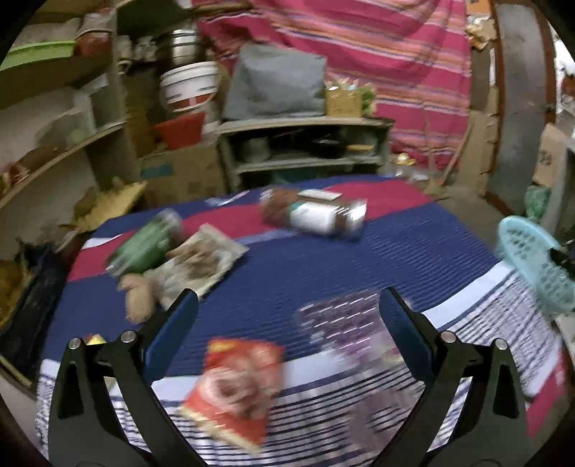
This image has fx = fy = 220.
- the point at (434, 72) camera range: 39.6 inches
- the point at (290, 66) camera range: 30.3 inches
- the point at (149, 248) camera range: 10.5 inches
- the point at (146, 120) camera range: 32.0 inches
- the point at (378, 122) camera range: 32.2 inches
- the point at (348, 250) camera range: 11.5 inches
